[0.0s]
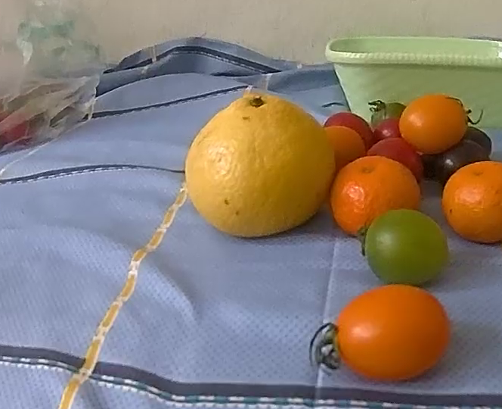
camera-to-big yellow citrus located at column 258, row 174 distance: 23.0 centimetres.
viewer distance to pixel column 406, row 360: 15.4 centimetres.
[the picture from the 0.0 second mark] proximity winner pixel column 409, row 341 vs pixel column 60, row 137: Pixel column 409, row 341.
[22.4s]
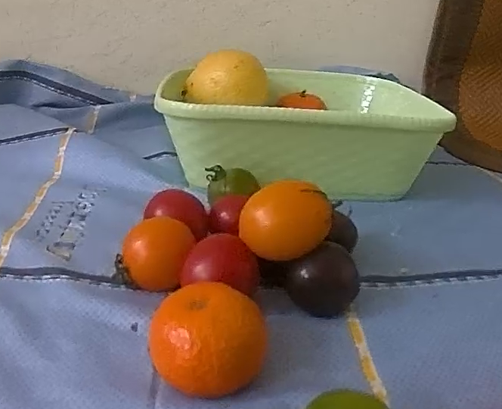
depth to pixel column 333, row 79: 44.9 centimetres.
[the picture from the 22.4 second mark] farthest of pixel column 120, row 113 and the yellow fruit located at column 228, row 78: Pixel column 120, row 113.
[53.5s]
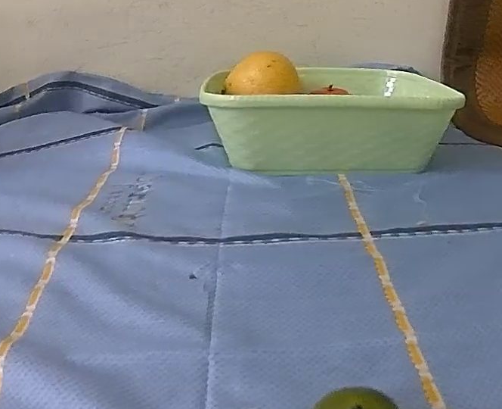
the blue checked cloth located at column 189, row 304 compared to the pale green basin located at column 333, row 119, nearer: The blue checked cloth.
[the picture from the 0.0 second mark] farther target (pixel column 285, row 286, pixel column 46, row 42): Pixel column 46, row 42.
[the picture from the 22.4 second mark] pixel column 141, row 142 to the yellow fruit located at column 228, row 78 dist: 7.7 centimetres.
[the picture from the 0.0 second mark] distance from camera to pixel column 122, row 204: 29.9 centimetres.
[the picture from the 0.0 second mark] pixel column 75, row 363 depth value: 18.7 centimetres.
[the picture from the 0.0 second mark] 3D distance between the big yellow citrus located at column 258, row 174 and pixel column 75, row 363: 10.2 centimetres.
